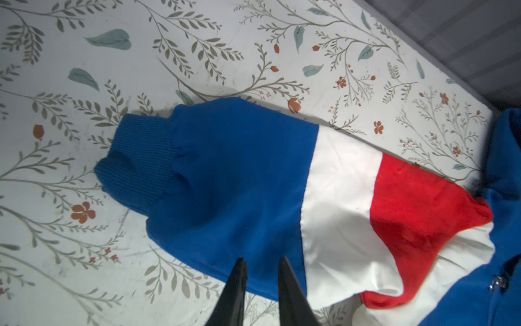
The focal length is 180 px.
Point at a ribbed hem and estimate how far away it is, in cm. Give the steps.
Position in the image: (134, 173)
Opposite edges: (112, 143), (172, 177)
Apparent span = sqrt((172 - 112)^2 + (177 - 143)^2) = 69 px
True span ≈ 4.9 cm
Distance from the camera = focal length * true span / apparent span = 180 * 4.9 / 69 = 12.8 cm
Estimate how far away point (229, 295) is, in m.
0.069
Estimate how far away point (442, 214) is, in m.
0.221
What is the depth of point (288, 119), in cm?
17.3
